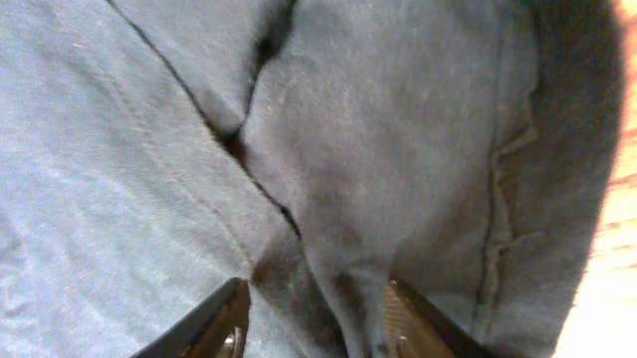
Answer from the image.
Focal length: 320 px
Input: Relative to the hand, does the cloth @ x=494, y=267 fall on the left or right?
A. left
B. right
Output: B.
